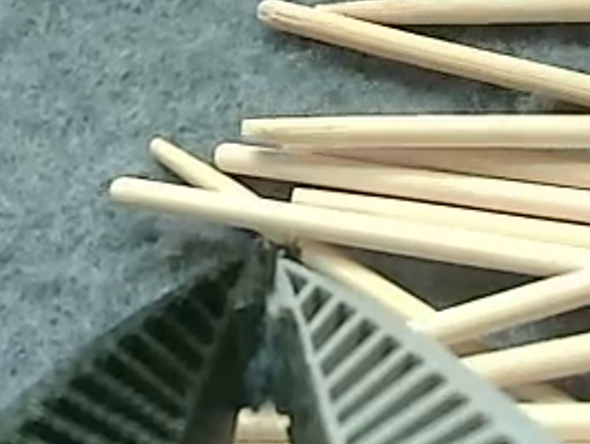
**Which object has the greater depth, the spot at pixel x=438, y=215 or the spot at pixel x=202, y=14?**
The spot at pixel x=202, y=14.

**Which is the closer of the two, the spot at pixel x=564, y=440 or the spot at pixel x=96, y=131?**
The spot at pixel x=564, y=440.

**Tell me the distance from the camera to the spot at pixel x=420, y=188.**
17.4 cm.

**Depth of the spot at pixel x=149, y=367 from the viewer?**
11.1 cm.

